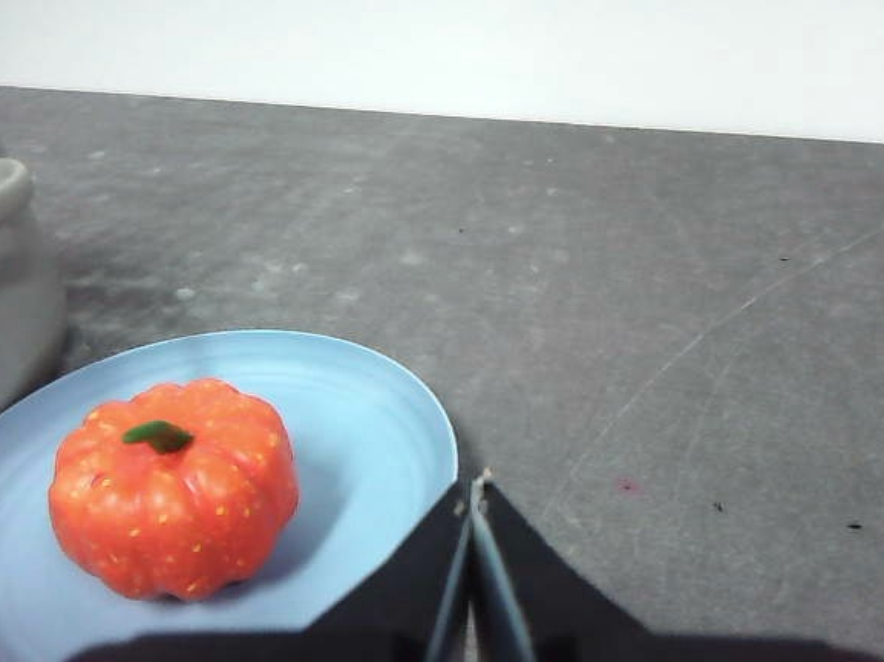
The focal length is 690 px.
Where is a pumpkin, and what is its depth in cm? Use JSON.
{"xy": [175, 491], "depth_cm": 21.9}
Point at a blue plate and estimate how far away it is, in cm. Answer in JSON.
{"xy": [373, 437], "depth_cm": 31.3}
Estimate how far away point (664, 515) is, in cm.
28.2
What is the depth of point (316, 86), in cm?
77.6
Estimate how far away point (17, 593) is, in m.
0.25
